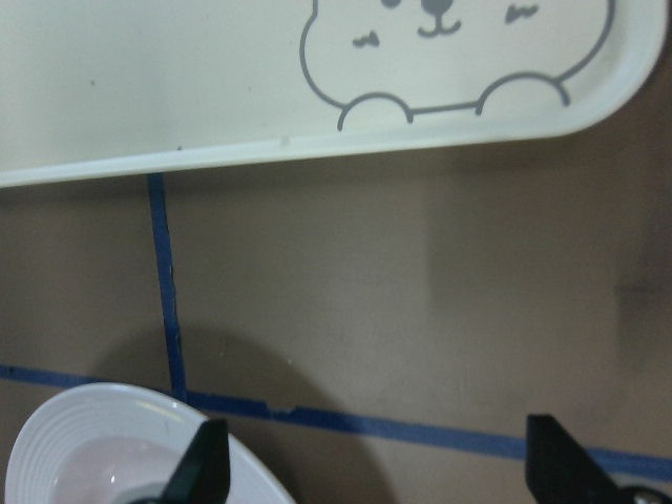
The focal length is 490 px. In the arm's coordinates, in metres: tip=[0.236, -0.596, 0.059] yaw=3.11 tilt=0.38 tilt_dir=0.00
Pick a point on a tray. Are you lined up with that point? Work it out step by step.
Tray: pixel (120, 86)
Spot straight below the gripper: (415, 366)
Gap right in the image ≈ -0.148 m
Gap up in the image ≈ 0.133 m
Image right, in the arm's axes = (cos(yaw), sin(yaw)) = (cos(3.11), sin(3.11)) = (-1.000, 0.032)
Image up, in the arm's axes = (-sin(yaw), cos(yaw)) = (-0.032, -1.000)
Move = gap right × image right + gap up × image up = -0.148 × (-1.000, 0.032) + 0.133 × (-0.032, -1.000) = (0.144, -0.138) m
New position = tip + move = (0.236, -0.596) + (0.144, -0.138) = (0.380, -0.734) m
Distance to move = √(0.144² + (-0.138)²) = 0.199 m
Lined up (within 0.02 m)? 0.199 ≥ 0.02, so no
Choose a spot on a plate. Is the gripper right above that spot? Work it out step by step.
Plate: pixel (103, 443)
Spot straight below the gripper: (415, 366)
Gap right in the image ≈ -0.162 m
Gap up in the image ≈ -0.051 m
Image right, in the arm's axes = (cos(yaw), sin(yaw)) = (cos(3.11), sin(3.11)) = (-1.000, 0.032)
Image up, in the arm's axes = (-sin(yaw), cos(yaw)) = (-0.032, -1.000)
Move = gap right × image right + gap up × image up = -0.162 × (-1.000, 0.032) + (-0.051) × (-0.032, -1.000) = (0.164, 0.046) m
New position = tip + move = (0.236, -0.596) + (0.164, 0.046) = (0.400, -0.550) m
Distance to move = √(0.164² + 0.046²) = 0.170 m
Lined up (within 0.02 m)? 0.170 ≥ 0.02, so no
